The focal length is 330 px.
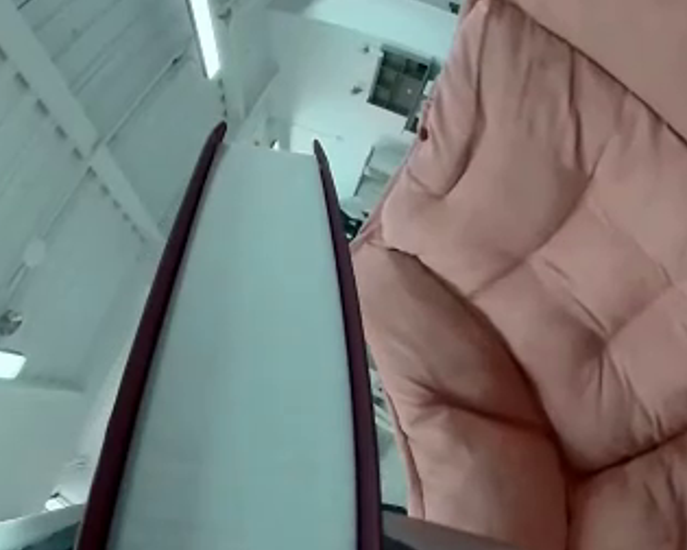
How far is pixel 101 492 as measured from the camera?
51 mm

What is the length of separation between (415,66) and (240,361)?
17.189 ft

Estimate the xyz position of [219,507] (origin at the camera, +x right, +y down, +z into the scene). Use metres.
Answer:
(-0.026, 0.055, 0.061)

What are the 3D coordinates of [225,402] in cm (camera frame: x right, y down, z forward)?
(-3.0, 3.4, 7.9)

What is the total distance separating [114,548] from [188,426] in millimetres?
36

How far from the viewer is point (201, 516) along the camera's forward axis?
0.06 m

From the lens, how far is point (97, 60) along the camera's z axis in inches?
84.82

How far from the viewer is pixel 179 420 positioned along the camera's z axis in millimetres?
71

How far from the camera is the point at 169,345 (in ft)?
0.27

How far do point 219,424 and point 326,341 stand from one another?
42mm

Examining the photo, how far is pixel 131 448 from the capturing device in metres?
0.06

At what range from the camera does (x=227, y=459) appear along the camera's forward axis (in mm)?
69

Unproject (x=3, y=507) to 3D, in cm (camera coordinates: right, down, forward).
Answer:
(-296.0, 211.4, 140.7)

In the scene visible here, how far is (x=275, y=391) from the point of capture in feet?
0.28

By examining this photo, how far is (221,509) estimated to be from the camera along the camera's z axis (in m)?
0.06

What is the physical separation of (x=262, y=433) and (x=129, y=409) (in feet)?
0.12
